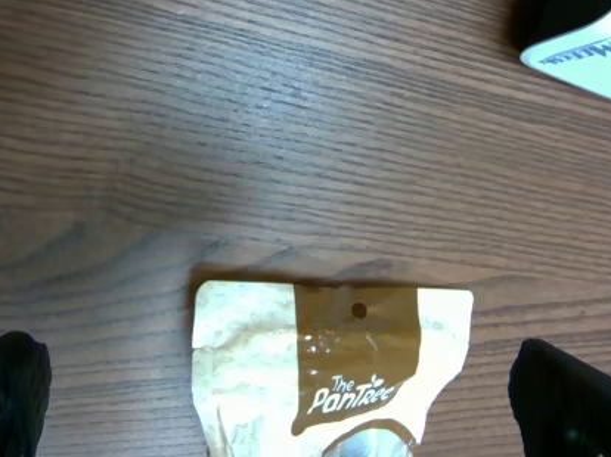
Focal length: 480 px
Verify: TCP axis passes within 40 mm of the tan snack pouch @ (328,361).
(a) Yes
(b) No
b
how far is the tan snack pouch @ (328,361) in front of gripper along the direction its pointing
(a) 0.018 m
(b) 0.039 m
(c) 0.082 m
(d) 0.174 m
c
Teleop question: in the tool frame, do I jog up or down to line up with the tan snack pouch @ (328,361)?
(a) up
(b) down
b
